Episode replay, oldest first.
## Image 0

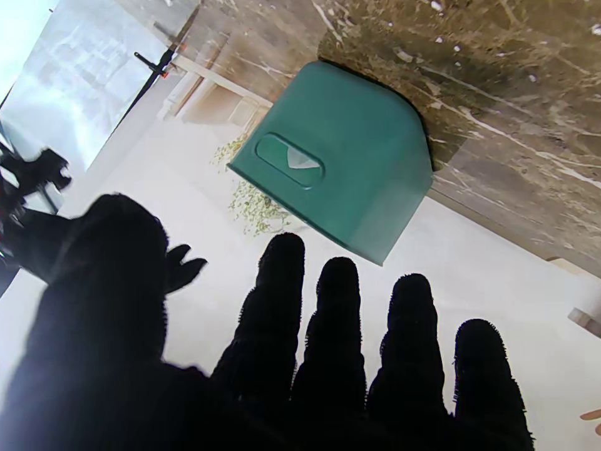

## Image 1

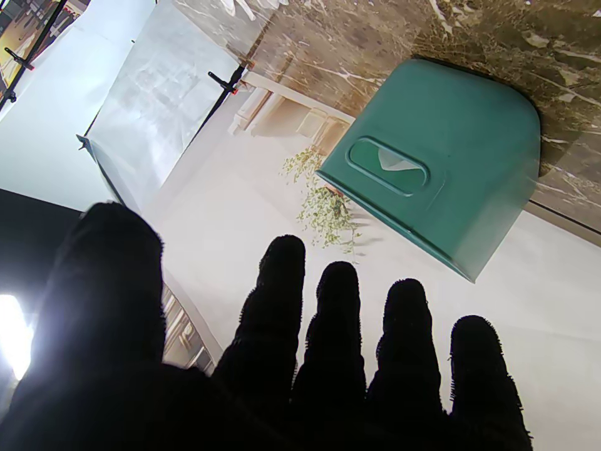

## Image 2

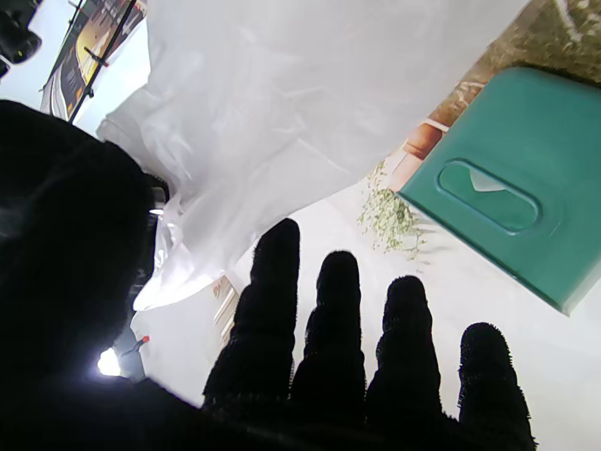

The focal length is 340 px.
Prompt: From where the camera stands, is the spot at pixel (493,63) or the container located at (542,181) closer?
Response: the container located at (542,181)

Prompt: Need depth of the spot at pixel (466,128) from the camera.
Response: roughly 11.1 in

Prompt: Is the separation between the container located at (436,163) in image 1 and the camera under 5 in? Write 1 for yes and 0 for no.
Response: 0

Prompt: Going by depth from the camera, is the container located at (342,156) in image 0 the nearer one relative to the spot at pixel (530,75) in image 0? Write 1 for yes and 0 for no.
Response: 0

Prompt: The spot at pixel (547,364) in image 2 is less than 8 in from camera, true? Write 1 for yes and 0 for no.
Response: 0

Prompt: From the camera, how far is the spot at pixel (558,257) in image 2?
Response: roughly 8.9 in

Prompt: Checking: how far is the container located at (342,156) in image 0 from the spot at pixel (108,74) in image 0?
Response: roughly 79.2 in

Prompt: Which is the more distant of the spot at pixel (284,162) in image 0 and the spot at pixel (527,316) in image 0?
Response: the spot at pixel (527,316) in image 0

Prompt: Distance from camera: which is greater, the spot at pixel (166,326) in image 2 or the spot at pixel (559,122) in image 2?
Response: the spot at pixel (166,326) in image 2

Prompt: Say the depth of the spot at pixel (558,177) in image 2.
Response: roughly 9.1 in

